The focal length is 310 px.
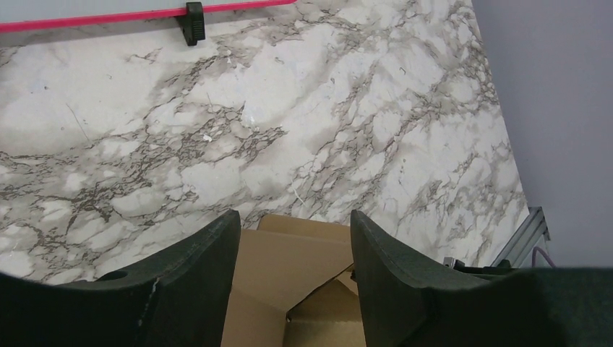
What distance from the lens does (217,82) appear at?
313 mm

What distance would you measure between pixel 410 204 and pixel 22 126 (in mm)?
445

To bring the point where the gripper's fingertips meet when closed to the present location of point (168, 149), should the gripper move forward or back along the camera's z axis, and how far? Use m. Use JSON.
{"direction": "forward", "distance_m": 0.132}

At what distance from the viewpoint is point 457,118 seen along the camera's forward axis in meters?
0.574

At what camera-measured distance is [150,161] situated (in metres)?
0.271

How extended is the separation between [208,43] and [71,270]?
23.1 cm

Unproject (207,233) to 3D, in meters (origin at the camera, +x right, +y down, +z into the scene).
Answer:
(-0.036, 0.020, 0.110)

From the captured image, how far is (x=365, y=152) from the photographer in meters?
0.425

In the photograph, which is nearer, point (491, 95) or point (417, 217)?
point (417, 217)

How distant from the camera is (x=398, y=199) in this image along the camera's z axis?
0.458m

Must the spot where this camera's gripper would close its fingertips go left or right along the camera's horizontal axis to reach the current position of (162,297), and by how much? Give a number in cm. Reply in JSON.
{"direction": "left", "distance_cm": 2.5}

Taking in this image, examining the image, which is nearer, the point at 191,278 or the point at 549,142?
the point at 191,278

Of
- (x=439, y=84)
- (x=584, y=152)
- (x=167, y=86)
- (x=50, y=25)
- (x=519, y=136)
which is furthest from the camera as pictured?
(x=519, y=136)

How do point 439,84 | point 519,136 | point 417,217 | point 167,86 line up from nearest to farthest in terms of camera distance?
point 167,86, point 417,217, point 439,84, point 519,136

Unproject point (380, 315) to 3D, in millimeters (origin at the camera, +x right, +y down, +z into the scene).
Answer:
(20, 39, 88)

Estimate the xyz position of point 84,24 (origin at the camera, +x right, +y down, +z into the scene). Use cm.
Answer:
(-16.8, -11.3, 23.0)

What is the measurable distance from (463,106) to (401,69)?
18.0 centimetres

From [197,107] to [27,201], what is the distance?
14.9 centimetres

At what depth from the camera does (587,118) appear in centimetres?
60.9

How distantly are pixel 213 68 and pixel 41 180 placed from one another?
172 millimetres

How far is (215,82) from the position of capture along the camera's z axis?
0.312 metres

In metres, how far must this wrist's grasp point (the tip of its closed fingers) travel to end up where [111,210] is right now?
0.184

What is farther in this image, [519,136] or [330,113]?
[519,136]

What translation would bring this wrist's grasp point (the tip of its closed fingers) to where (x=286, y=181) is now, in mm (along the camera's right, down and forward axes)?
(-18, -14, 201)

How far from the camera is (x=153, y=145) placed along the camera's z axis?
0.899ft

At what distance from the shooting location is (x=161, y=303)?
0.221 feet

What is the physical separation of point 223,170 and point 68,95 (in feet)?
0.444
